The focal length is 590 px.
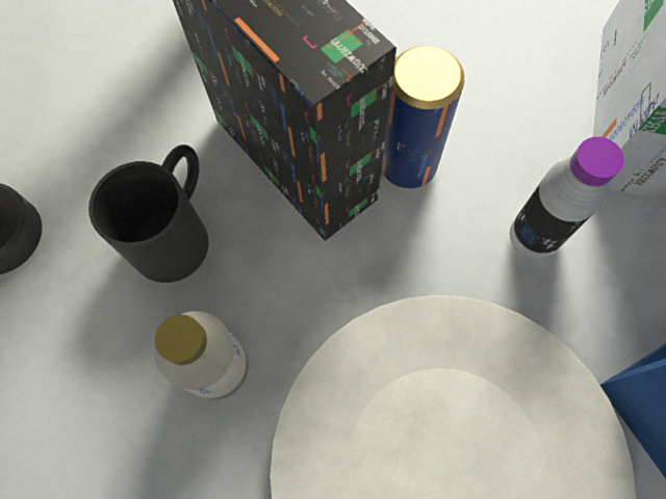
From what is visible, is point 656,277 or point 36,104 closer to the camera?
point 656,277

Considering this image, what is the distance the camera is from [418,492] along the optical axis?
1.436 feet

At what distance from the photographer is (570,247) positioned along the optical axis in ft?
1.660

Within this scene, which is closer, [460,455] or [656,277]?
[460,455]

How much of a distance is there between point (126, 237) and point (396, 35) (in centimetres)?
32.5

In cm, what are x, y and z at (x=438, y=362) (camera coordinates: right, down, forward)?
(8.4, 9.0, 46.9)

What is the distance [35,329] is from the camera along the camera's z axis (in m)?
0.490

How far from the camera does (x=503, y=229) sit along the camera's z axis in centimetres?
51.3

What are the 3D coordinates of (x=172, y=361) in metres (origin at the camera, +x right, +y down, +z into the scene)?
(-0.099, 0.069, 0.361)

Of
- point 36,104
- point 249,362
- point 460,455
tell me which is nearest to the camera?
point 460,455

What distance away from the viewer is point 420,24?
590 mm

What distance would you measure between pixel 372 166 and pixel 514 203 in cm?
15.1

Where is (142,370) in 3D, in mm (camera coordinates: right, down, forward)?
(-155, 98, 476)

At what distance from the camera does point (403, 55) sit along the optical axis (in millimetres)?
416

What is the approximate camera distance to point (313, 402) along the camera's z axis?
1.474 feet

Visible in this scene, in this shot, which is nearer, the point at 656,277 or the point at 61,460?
the point at 61,460

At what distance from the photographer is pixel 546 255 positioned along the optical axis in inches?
19.49

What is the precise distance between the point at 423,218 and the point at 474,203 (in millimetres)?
48

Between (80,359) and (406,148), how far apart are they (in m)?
0.314

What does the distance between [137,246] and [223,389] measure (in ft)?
0.397

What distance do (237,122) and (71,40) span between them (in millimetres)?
236

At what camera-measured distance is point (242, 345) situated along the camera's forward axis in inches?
18.97

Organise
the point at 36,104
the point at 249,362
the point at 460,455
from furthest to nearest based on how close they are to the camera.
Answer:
1. the point at 36,104
2. the point at 249,362
3. the point at 460,455
